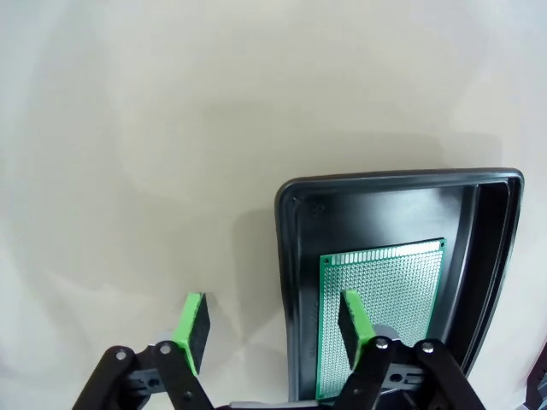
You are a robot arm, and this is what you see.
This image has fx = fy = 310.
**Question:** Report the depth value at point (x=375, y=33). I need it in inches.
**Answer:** About 5.0 inches.

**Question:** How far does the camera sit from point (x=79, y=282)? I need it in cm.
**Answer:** About 14.8 centimetres.

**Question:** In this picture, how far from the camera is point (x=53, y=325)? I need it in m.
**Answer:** I'd estimate 0.155 metres.

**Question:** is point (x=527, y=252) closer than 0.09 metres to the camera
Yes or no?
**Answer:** No.

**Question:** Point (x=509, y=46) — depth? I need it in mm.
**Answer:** Approximately 132 millimetres.

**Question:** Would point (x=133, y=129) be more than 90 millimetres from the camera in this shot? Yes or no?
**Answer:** Yes.

